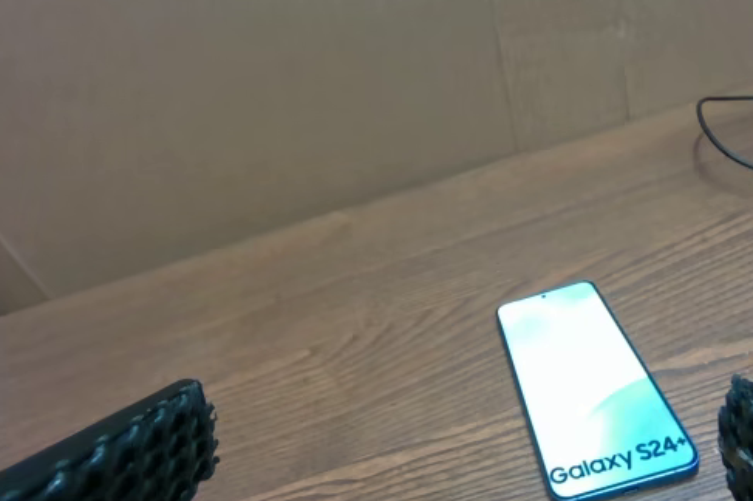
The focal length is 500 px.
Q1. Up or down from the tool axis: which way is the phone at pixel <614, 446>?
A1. Down.

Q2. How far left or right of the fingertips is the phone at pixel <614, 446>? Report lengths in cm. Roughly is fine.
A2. Right 8 centimeters.

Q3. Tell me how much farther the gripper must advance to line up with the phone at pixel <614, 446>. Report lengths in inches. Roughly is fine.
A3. About 4 inches.

